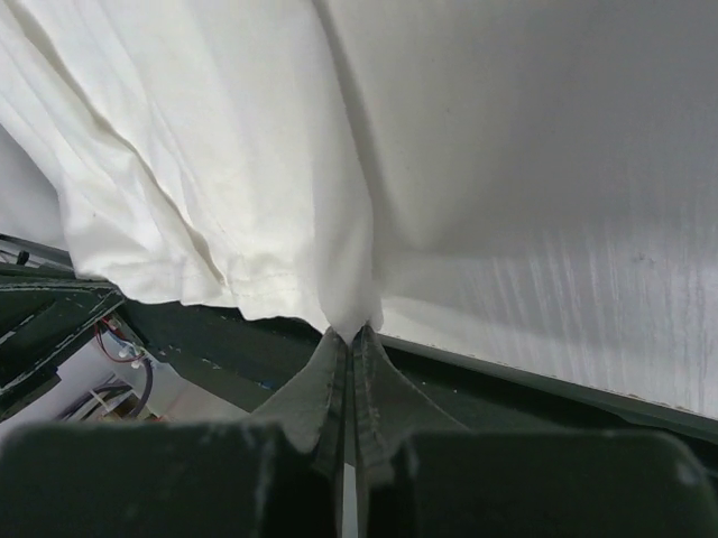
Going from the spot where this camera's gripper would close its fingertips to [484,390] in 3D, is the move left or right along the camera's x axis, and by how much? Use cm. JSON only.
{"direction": "right", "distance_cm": 4.9}

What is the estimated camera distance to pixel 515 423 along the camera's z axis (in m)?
0.173

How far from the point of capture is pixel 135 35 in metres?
0.150

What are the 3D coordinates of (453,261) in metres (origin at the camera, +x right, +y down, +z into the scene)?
(0.027, -0.002, 0.141)

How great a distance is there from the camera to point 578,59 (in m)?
0.087

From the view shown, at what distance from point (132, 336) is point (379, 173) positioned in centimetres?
37.8

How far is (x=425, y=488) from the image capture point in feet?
0.101

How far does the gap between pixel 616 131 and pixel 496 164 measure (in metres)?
0.026

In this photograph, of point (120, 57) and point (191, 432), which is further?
point (120, 57)

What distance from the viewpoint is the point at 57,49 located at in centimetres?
18.3

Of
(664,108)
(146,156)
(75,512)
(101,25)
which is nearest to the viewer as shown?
(75,512)

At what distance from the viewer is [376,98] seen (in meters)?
0.117

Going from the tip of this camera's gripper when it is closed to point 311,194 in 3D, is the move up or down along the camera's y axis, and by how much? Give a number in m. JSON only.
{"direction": "up", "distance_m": 0.041}

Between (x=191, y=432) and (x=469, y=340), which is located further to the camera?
(x=469, y=340)

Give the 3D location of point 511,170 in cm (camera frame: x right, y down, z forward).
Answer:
(3.4, -2.2, 11.0)

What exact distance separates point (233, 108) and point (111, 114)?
0.245 ft

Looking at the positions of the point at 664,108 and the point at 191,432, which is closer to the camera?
the point at 191,432

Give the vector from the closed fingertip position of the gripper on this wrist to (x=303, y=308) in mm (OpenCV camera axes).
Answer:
(-20, -1, 49)

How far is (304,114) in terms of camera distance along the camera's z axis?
132 mm

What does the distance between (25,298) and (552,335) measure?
0.267 m

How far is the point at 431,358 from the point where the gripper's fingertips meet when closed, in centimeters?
5.0

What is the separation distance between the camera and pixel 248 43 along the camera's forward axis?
12.8 cm

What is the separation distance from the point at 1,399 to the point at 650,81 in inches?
12.60

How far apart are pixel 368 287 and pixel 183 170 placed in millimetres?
85

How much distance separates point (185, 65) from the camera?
14.8 cm

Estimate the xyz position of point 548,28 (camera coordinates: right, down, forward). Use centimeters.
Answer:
(3.3, -4.3, 8.6)

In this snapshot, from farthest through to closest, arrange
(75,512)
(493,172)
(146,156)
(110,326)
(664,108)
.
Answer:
(110,326) → (146,156) → (493,172) → (664,108) → (75,512)
